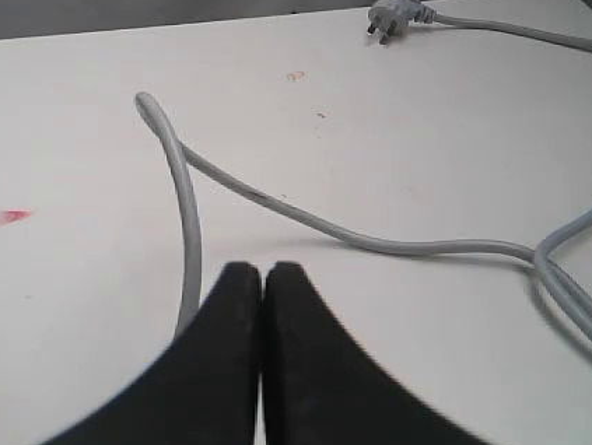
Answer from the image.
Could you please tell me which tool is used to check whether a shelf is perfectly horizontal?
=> A spirit level
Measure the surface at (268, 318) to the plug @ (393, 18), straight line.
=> About 53.8 centimetres
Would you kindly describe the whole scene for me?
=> A grey cable loops and bends across a pale surface that has a few small marks, including a reddish one at the left. An electrical plug lies near the top edge. Dark gripper fingers reach in from the bottom of the view.
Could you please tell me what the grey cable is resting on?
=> A white, flat surface
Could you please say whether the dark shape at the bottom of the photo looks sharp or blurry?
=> Rather blurry
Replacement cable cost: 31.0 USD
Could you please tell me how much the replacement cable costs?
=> The replacement cable costs 31.0 USD.
